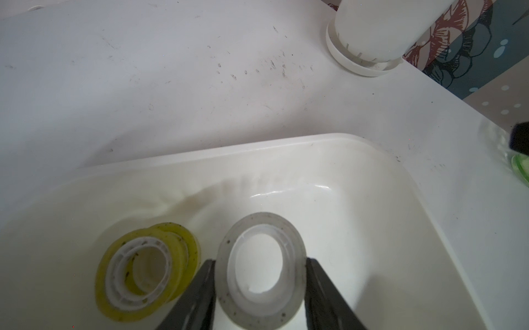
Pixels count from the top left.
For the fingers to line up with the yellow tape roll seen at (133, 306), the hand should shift 71 mm left.
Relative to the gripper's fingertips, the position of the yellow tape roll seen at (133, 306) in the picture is lower.
